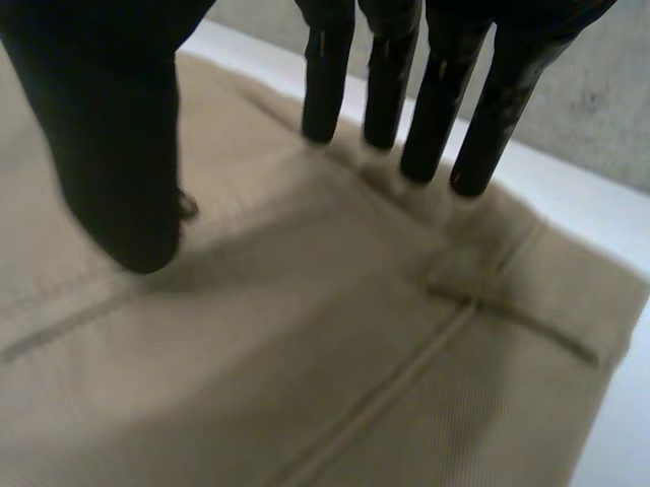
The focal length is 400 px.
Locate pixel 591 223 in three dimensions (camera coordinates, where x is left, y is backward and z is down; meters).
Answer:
(-0.230, -0.337, -0.014)

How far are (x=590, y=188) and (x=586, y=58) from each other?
0.155 metres

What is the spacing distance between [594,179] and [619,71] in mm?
119

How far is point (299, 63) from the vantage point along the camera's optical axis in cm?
64.2

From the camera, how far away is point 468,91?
539mm

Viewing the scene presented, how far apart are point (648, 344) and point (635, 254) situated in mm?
112

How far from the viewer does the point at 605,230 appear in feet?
1.074

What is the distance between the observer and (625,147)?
45.6 centimetres

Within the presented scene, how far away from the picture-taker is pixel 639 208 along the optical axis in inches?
16.02

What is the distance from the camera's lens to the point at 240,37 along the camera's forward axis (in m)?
0.707

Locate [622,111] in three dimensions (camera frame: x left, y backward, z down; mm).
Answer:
(-340, -448, -146)

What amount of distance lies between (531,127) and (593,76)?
8.2 cm

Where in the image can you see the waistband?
(508, 293)

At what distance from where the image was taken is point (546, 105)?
49.0 cm

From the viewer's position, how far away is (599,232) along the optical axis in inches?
12.71
